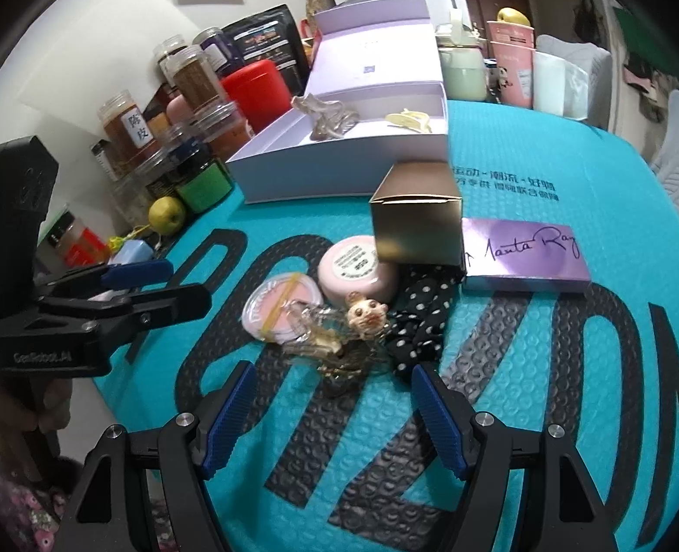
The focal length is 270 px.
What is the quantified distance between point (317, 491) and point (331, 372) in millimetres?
63

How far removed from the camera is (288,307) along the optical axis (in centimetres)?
16.2

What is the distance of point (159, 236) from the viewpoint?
1.096 ft

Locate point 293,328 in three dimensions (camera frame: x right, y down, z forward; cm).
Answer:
(-2.7, 3.1, 15.3)

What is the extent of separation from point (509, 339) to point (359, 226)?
0.138 metres

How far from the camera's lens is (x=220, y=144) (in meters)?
0.314

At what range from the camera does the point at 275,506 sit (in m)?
0.094

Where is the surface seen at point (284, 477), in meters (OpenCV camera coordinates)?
(-0.028, 0.101, 0.105)

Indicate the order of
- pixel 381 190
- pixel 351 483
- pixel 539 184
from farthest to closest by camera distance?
pixel 539 184, pixel 381 190, pixel 351 483

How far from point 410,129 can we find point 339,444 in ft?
1.174

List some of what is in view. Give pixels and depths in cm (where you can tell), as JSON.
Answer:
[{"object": "flat purple box", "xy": [525, 255], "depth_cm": 13.4}, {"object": "clear hair clip", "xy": [323, 338]}, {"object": "pink jar", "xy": [354, 274], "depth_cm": 15.2}, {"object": "black polka-dot scrunchie", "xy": [421, 326], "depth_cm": 11.9}, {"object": "gold carton", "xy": [417, 220], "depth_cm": 12.1}]

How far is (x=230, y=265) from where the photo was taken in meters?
0.226

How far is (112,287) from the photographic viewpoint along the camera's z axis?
0.144 meters

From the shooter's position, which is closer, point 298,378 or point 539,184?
point 298,378

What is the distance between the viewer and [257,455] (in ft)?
0.377

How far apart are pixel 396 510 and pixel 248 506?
0.250 ft

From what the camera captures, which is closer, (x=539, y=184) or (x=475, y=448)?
(x=475, y=448)

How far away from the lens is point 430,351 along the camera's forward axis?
11.4 centimetres
